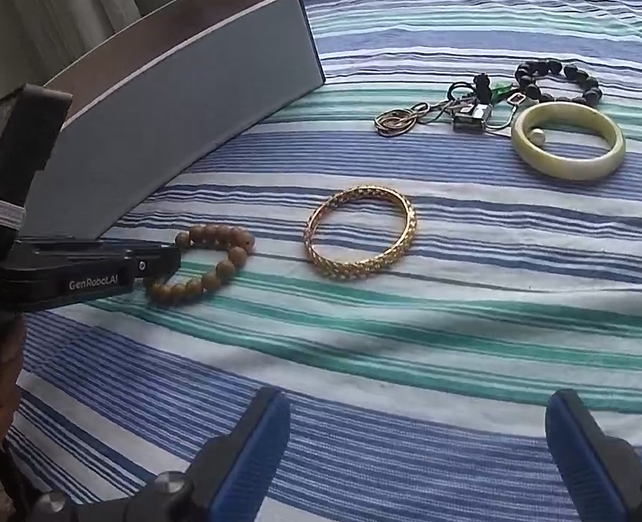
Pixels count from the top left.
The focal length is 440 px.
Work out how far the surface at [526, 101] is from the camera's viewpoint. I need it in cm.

around 30.0 cm

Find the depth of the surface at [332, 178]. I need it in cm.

around 30.1 cm

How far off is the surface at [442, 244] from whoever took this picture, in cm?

around 23.5 cm

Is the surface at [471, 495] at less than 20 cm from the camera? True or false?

true

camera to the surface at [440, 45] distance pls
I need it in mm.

around 398 mm

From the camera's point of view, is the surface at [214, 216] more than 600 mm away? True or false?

false

